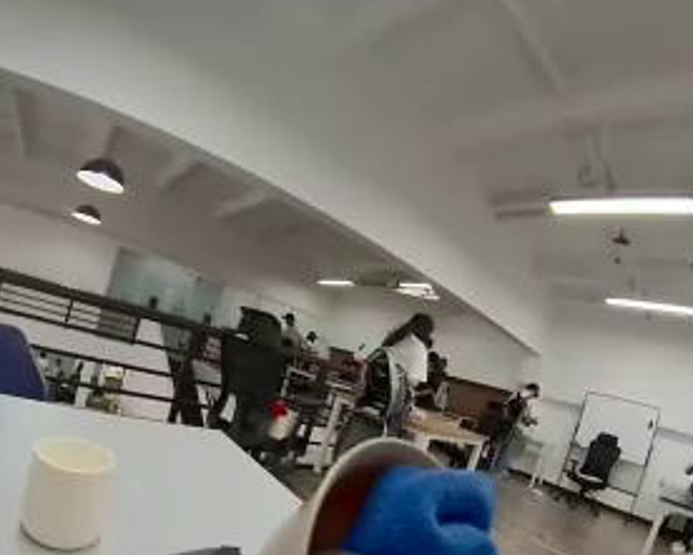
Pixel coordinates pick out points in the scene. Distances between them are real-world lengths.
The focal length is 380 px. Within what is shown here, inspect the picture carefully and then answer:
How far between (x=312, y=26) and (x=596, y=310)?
5.414m

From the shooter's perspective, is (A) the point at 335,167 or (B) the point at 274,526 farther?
(A) the point at 335,167

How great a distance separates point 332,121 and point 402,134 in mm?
848

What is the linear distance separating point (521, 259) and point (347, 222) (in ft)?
10.236

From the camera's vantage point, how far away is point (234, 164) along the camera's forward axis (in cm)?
250.5

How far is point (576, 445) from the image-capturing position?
16.529ft

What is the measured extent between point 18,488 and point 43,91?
2439mm

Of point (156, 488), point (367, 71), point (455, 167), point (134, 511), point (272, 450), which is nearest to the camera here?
point (134, 511)

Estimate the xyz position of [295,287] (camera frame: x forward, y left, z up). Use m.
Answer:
(5.157, 0.684, -0.126)

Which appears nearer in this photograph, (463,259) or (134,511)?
(134,511)

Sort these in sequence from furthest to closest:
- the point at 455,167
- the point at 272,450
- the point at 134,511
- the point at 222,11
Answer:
the point at 455,167, the point at 222,11, the point at 272,450, the point at 134,511

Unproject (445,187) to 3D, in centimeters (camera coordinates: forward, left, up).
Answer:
(406.3, -102.5, 93.4)

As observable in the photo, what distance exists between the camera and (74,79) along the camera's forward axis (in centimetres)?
176.7

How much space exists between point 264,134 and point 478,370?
4.368m

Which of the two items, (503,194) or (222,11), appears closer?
(222,11)

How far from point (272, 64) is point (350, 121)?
2.612 ft

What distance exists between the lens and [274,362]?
1.863 meters

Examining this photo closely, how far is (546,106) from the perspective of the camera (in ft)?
10.055

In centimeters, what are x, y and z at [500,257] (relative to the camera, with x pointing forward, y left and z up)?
(486.1, -192.2, 28.1)

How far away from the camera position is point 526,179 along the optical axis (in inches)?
162.46

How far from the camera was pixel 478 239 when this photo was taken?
4.503 meters

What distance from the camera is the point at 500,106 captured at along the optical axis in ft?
10.686

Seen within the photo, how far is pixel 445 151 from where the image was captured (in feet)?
13.366
